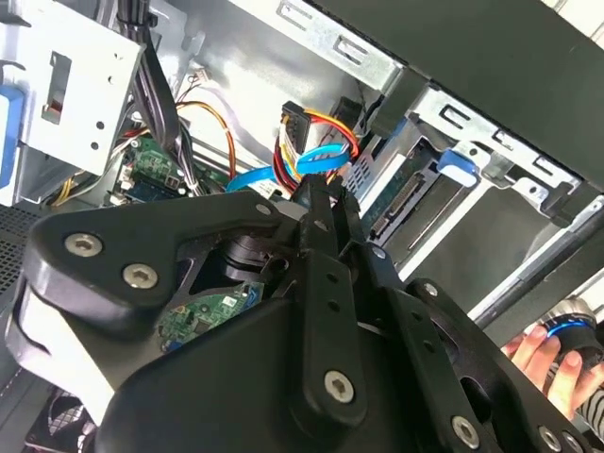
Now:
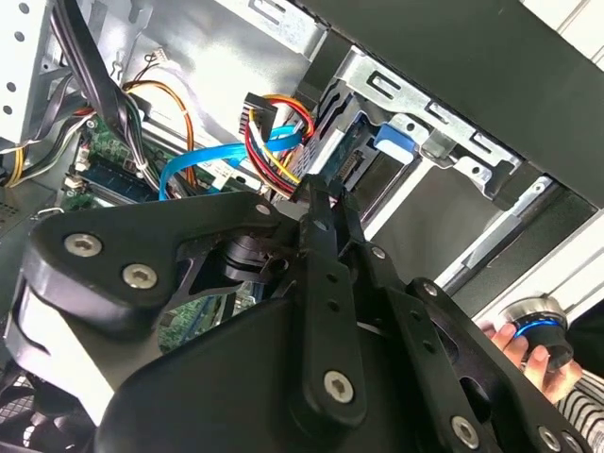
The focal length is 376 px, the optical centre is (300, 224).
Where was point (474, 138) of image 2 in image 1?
[537, 162]
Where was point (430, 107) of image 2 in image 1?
[497, 135]
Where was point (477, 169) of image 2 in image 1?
[534, 189]
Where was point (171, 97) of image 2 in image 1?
[213, 116]
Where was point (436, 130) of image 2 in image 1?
[495, 153]
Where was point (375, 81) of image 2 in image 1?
[446, 113]
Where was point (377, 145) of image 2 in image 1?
[440, 170]
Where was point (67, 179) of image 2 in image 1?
[112, 197]
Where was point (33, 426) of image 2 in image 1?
[83, 435]
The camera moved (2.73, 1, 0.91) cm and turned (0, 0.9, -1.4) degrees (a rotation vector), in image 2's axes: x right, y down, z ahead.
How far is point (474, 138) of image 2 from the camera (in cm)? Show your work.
Same point in image 1: (537, 162)
Lens distortion: small
Without the rotation = (537, 162) rotated by (0, -0.9, 1.4) degrees = (530, 168)
Disparity in x = 530 - 474 = 56 px
Pixels from centre = 530 - 300 = 230 px
Depth = (focal length * move right - pixels from centre * move ahead) / disparity = (376 * 2.73 - 230 * 0.91) / 56 = (1026.48 - 209.3) / 56 = 817.18 / 56 = 14.6 cm
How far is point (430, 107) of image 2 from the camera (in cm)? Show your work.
Same point in image 1: (497, 135)
Lens distortion: small
Without the rotation = (497, 135) rotated by (0, -0.9, 1.4) degrees = (492, 140)
Disparity in x = 492 - 430 = 62 px
Pixels from centre = 492 - 300 = 192 px
Depth = (focal length * move right - pixels from centre * move ahead) / disparity = (376 * 2.73 - 192 * 0.91) / 62 = (1026.48 - 174.72) / 62 = 851.76 / 62 = 13.7 cm
